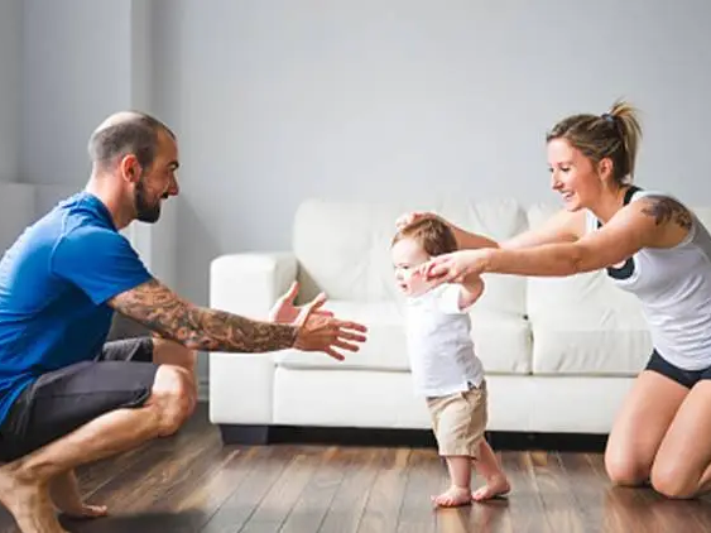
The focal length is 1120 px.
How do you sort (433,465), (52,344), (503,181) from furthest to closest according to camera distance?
(503,181)
(433,465)
(52,344)

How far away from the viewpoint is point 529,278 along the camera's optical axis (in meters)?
4.21

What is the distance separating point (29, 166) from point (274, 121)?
1.03m

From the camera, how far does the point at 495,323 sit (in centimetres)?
366

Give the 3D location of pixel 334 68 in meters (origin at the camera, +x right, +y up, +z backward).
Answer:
(-0.09, 0.84, -4.76)

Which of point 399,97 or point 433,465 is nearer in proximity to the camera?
point 433,465

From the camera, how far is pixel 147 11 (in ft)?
15.6

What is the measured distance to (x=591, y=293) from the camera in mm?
4165

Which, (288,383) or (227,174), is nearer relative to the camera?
(288,383)

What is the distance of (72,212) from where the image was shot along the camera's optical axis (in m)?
2.52

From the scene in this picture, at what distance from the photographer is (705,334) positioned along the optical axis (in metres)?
3.13

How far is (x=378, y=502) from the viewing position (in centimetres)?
303

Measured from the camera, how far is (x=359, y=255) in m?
4.32

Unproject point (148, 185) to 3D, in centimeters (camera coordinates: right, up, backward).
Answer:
(-49, 19, -263)

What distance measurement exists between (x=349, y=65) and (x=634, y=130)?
1976 mm

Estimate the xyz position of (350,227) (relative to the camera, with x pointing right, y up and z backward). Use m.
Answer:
(-0.02, 0.15, -4.35)

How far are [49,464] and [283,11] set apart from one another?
9.00 ft

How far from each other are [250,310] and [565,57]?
6.05 ft

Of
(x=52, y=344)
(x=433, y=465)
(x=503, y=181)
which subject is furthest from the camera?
(x=503, y=181)

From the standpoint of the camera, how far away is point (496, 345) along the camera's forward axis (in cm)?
362

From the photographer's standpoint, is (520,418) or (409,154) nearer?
(520,418)

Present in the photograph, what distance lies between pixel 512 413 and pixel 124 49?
7.09ft

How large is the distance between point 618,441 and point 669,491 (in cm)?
23
